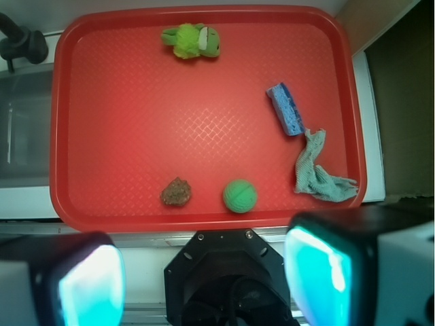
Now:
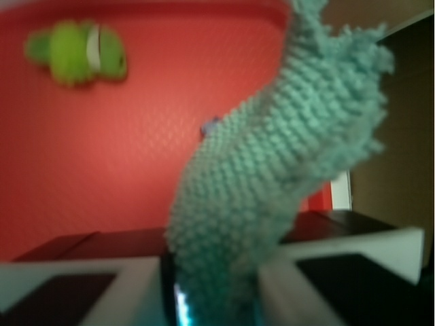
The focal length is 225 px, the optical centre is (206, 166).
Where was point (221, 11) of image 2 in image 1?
[281, 19]
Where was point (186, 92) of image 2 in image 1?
[257, 68]
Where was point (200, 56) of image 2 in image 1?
[267, 46]
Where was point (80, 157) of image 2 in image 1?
[187, 104]
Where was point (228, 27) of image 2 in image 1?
[286, 29]
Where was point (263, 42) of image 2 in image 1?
[309, 38]
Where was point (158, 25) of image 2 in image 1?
[241, 27]
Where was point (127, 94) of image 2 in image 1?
[219, 68]
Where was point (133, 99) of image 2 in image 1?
[223, 71]
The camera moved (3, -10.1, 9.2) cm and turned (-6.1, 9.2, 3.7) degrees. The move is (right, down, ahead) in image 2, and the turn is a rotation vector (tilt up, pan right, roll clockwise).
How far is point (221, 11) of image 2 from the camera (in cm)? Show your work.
Match in image 1: (281, 19)
Lens distortion: too large to triangulate
Depth: about 19.9 cm
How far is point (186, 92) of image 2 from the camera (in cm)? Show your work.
Match in image 1: (257, 68)
Lens distortion: small
Without the rotation = (257, 68) rotated by (6.1, -9.2, -3.7) degrees = (214, 38)
Disparity in y = 38 - 92 = -54 px
Pixels from centre = 38 - 166 = -128 px
Depth = (focal length * move down - pixels from centre * move ahead) / disparity = (225 * (-10.1) - (-128) * 9.2) / (-54) = (-2272.5 - (-1177.6)) / (-54) = -1094.9 / (-54) = 20.3 cm
